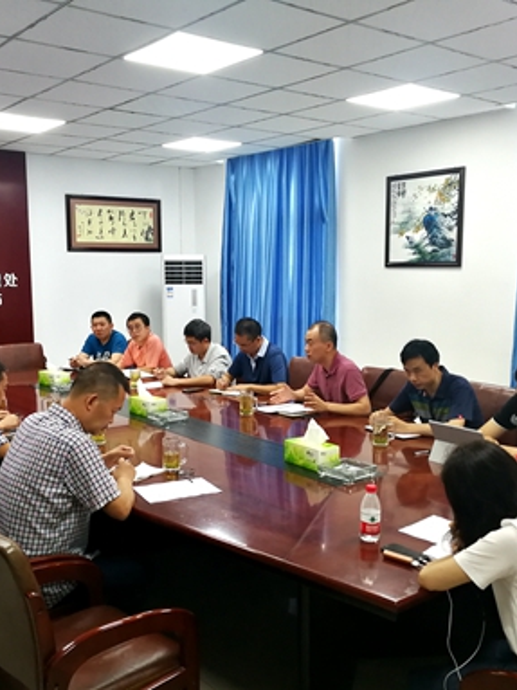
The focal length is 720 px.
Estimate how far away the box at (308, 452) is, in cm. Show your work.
Opposite edges: (283, 451), (340, 459)
True size ≈ 24.7 cm
Apparent size = √((340 − 283)² + (459 − 451)²) = 58 px
Depth = focal length × true size ÷ apparent size = 720 × 24.7 ÷ 58 = 306.6 cm
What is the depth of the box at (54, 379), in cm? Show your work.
Opposite edges: (38, 378), (70, 378)
True size ≈ 23.5 cm
Apparent size = 70 − 38 = 32 px
Depth = focal length × true size ÷ apparent size = 720 × 23.5 ÷ 32 = 528.8 cm
